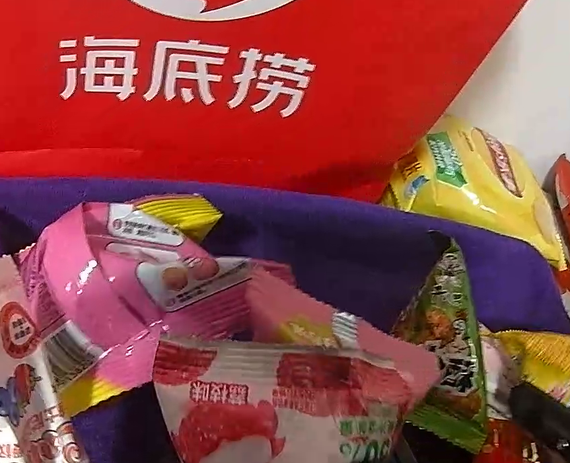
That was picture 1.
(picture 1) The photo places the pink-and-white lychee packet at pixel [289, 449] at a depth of 7.7 centimetres.
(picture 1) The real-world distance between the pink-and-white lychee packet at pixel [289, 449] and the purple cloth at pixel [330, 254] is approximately 13.7 centimetres.
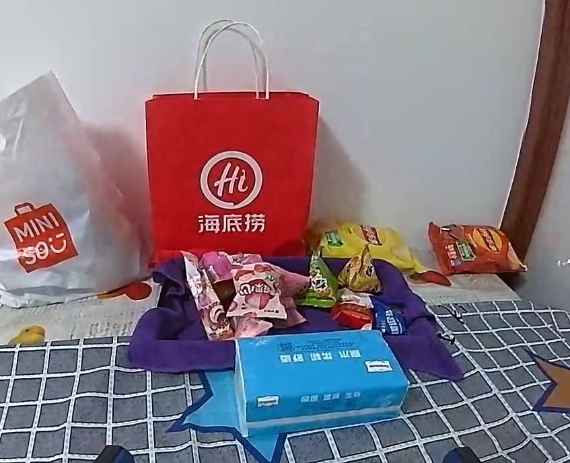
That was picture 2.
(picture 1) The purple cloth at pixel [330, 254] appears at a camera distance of 20.8 centimetres.
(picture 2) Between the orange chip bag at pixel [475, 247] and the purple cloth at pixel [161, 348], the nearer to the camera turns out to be the purple cloth.
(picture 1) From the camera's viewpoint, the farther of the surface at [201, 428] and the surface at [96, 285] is the surface at [96, 285].
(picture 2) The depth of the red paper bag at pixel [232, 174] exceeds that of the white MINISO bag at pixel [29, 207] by 9.7 centimetres.
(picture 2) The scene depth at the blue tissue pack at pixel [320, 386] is 34.2 centimetres.
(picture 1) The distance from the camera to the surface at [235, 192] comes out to 18.6 centimetres.
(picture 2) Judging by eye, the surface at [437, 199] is 76.4 centimetres from the camera.
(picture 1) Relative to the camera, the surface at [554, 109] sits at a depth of 31.8 centimetres.
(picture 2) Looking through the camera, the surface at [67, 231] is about 50.1 centimetres away.
